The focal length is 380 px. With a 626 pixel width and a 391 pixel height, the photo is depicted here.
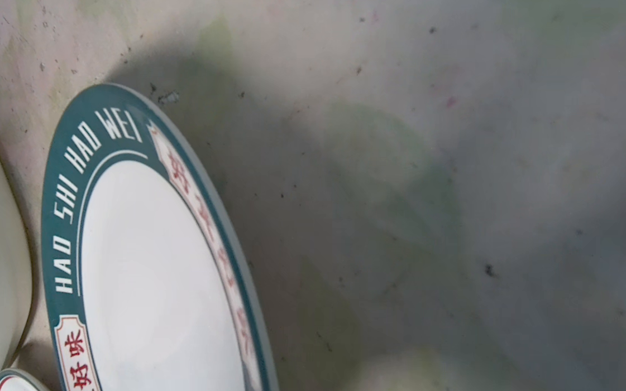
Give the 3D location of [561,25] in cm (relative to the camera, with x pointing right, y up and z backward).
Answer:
(4.8, 3.1, -8.2)

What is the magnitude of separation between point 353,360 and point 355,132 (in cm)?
6.2

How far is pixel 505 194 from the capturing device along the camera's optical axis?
0.293 feet

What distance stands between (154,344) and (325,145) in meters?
0.11

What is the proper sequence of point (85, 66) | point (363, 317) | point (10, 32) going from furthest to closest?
point (10, 32) > point (85, 66) > point (363, 317)

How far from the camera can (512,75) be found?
0.09 meters

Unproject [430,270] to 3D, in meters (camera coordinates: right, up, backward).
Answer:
(0.029, -0.018, -0.099)

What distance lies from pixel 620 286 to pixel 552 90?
0.127 ft

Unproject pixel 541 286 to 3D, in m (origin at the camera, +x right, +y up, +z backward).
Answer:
(0.049, -0.019, -0.088)

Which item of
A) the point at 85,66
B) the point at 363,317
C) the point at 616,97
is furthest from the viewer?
the point at 85,66

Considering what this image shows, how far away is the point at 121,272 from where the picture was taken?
153 millimetres

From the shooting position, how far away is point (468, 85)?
90 millimetres

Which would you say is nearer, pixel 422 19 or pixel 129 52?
pixel 422 19

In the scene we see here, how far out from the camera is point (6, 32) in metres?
0.20

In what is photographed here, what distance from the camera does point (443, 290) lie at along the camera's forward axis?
0.10 meters

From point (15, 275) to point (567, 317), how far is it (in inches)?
10.13

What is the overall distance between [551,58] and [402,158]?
0.03 meters

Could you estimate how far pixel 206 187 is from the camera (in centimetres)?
8.7

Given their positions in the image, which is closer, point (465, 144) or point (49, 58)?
point (465, 144)

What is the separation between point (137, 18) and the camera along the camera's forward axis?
0.14 meters

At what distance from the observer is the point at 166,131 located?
0.10 metres

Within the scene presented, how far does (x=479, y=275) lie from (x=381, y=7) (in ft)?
0.21

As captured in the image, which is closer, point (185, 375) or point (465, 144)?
point (465, 144)
